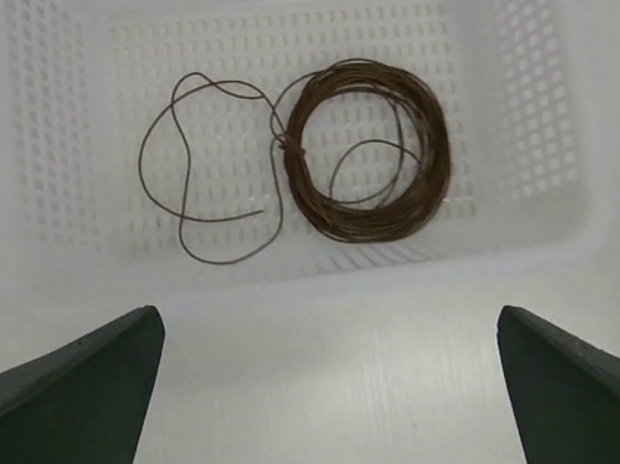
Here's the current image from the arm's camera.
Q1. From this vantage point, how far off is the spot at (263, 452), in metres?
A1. roughly 0.397 m

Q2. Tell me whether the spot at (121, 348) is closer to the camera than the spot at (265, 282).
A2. yes

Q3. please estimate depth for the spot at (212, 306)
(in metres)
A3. roughly 0.311 m

